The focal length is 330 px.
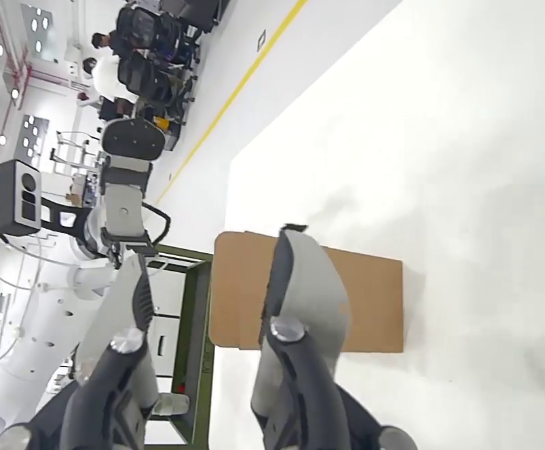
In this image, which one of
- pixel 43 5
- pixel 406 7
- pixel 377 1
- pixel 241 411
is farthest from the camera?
pixel 43 5

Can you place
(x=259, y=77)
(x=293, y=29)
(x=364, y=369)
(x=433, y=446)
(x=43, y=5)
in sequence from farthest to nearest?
1. (x=43, y=5)
2. (x=259, y=77)
3. (x=293, y=29)
4. (x=364, y=369)
5. (x=433, y=446)

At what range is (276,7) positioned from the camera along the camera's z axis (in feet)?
7.809

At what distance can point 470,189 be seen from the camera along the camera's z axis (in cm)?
27.0

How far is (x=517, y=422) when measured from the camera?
207mm

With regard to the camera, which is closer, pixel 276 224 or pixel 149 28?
pixel 276 224

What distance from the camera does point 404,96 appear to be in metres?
0.344

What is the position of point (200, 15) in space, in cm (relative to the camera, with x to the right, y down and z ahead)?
(-74.1, -213.2, 337.7)

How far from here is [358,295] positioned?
0.932ft

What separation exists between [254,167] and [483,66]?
0.394 meters

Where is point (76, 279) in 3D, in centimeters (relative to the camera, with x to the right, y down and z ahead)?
(-24.3, 6.7, 36.4)

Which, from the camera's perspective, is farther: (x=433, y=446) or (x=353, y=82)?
(x=353, y=82)

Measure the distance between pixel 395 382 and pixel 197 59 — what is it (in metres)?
4.699

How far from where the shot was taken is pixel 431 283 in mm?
281

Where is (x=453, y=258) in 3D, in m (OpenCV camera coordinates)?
(0.139, 0.027, 0.271)

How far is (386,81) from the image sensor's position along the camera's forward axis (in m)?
0.370

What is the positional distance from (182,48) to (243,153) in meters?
3.929

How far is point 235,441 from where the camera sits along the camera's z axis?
0.502 m

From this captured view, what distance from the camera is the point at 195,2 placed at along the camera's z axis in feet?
10.630

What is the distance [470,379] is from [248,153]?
526mm

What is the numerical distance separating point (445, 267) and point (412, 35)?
23.0cm

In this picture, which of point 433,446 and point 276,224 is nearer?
point 433,446

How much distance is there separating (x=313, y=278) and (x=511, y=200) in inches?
8.57
